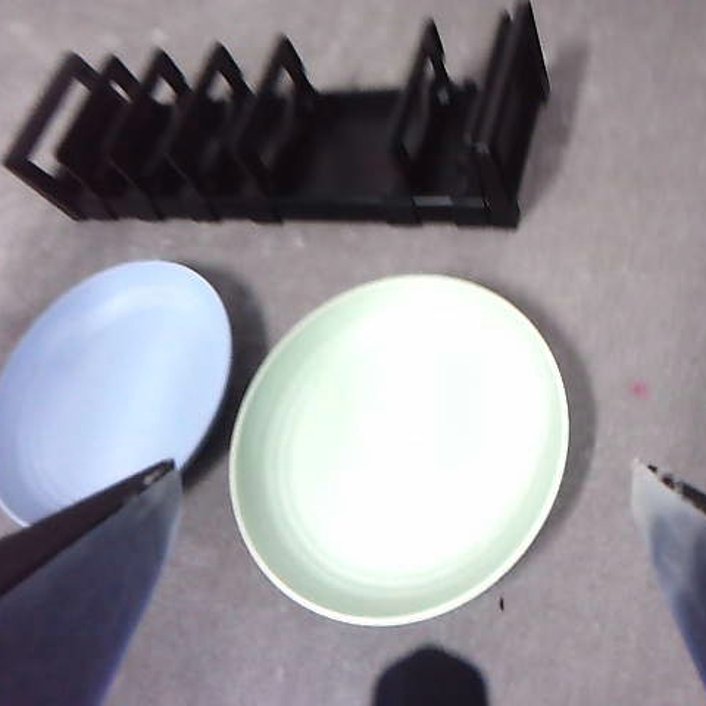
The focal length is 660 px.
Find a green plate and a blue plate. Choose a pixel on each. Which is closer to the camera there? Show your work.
Green plate: at (399, 443), depth: about 38.8 cm
Blue plate: at (106, 380), depth: about 48.6 cm
Depths: 38.8 < 48.6
Closer to the camera: green plate
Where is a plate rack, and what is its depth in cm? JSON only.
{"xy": [280, 133], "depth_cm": 51.0}
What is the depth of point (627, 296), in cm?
38.0
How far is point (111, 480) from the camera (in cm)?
44.7
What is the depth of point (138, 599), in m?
0.11
